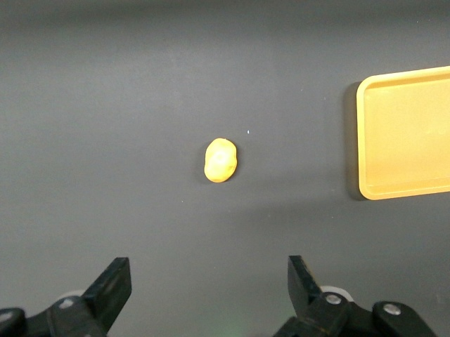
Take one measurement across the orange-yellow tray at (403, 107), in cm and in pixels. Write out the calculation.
Real size ≈ 26.2 cm
Edges: (402, 72), (406, 195)
Size in the image = √((406 - 402)² + (195 - 72)²) = 123 px
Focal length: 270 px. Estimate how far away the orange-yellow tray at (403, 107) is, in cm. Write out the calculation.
Depth = focal length · real size / size in the image = 270 · 26.2 / 123 = 57.5 cm
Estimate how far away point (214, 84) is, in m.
0.582
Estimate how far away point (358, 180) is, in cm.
61.4
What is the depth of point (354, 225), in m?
0.636
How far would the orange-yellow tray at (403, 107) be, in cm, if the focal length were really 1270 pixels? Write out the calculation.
Depth = focal length · real size / size in the image = 1270 · 26.2 / 123 = 270.5 cm
